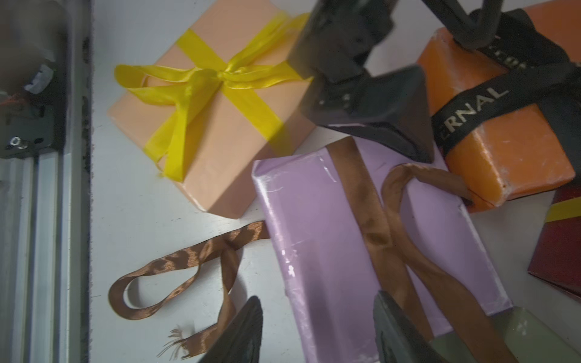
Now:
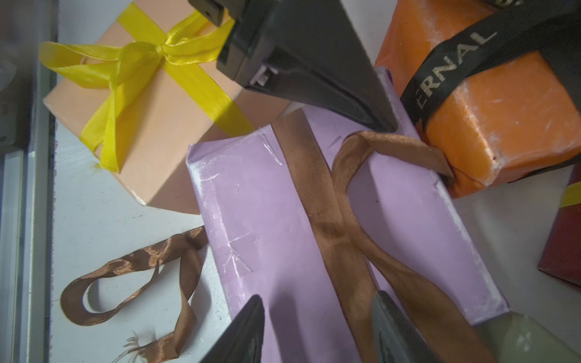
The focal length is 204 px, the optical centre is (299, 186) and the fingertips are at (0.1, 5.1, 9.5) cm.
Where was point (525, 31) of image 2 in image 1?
[528, 91]
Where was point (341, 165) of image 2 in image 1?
[389, 188]
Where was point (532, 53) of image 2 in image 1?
[531, 105]
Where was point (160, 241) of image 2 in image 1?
[199, 242]
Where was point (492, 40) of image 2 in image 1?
[505, 96]
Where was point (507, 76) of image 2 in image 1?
[513, 123]
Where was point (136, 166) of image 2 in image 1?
[197, 177]
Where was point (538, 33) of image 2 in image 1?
[538, 92]
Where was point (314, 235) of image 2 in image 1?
[364, 242]
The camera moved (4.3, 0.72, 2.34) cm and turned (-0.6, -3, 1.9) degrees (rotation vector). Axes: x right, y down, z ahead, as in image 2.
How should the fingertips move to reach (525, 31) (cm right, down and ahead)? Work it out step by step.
Match in image 1: (528, 91)
Lens distortion: small
Corrected for the turn = (528, 91) rotated by (0.6, 3, -1.9) degrees = (551, 74)
Disparity in y = 74 − 31 = 43 px
Pixels from centre = 74 − 186 = -112 px
Depth = (focal length × move down − pixels from centre × move ahead) ÷ disparity = (204 × 0.72 − (-112) × 2.34) ÷ 43 = (146.88 − (-262.08)) ÷ 43 = 408.96 ÷ 43 = 9.5 cm
Right of the camera ≈ 10.5 cm
Down from the camera ≈ -6.8 cm
From the fingertips = (right, down, depth) − fingertips = (10.5, -6.8, 9.5) − (0.1, 5.1, 9.5) = (10.4, -11.9, 0.0) cm
Would the fingertips close on that exact spot? no
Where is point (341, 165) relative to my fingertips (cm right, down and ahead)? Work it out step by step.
Match in image 1: (389, 188)
Lens distortion: small
Corrected for the turn = (389, 188) rotated by (0.6, 3, -1.9) degrees = (402, 183)
Disparity in x = 402 − 341 = 61 px
Pixels from centre = 402 − 299 = 103 px
Depth = (focal length × move right − pixels from centre × move ahead) ÷ disparity = (204 × 4.3 − 103 × 2.34) ÷ 61 = (877.2 − 241.02) ÷ 61 = 636.18 ÷ 61 = 10.4 cm
Right of the camera = (x − centre x) × depth ÷ focal length = (341 − 299) × 10.4 ÷ 204 = 2.1 cm
Down from the camera = (y − centre y) × depth ÷ focal length = (165 − 186) × 10.4 ÷ 204 = -1.1 cm
From the fingertips = (right, down, depth) − fingertips = (2.1, -1.1, 10.4) − (0.1, 5.1, 9.5) = (2.0, -6.2, 0.9) cm
Would the fingertips close on that exact spot? no
